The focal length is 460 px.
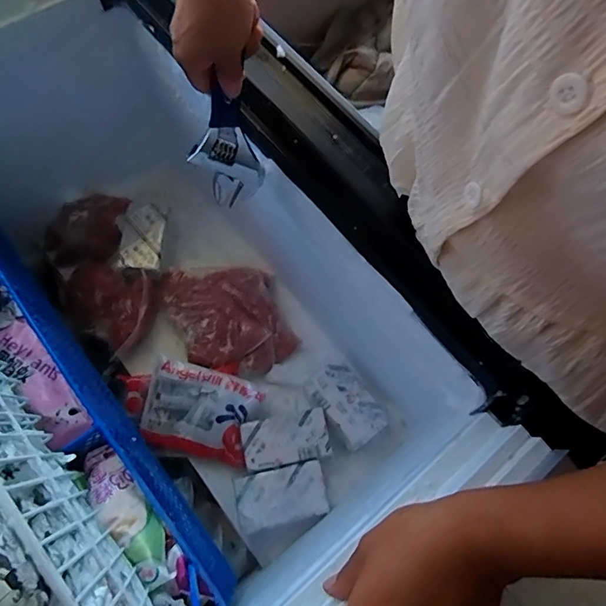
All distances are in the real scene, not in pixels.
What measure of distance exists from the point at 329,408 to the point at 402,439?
12.1cm

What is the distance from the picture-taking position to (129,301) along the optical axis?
2.329 ft

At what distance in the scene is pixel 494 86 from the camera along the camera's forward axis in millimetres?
171

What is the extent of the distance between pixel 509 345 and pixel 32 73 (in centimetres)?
63.7

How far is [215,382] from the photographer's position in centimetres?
65.9

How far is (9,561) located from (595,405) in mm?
346

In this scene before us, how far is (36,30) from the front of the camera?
55.4cm

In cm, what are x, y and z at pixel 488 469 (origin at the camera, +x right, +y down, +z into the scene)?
(13.9, 12.4, 34.5)

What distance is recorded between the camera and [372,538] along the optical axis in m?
0.293

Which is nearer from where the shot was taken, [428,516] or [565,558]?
[565,558]

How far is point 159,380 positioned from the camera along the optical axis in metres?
0.672

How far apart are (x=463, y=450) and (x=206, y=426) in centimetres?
39.5

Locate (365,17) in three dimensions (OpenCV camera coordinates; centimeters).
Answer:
(14.8, -68.0, 109.7)

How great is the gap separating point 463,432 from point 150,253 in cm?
53.6

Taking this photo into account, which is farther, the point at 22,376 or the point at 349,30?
the point at 349,30

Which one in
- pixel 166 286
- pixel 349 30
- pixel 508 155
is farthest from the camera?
pixel 349 30

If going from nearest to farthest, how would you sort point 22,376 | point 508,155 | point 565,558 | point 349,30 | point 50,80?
point 508,155 → point 565,558 → point 22,376 → point 50,80 → point 349,30

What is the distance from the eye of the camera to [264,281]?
75.0cm

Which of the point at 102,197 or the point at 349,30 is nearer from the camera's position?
the point at 102,197

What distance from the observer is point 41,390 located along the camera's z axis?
1.616 ft

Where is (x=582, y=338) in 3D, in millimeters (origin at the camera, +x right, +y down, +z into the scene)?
(147, 18, 243)

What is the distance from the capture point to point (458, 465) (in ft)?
1.207

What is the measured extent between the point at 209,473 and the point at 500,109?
61.6cm
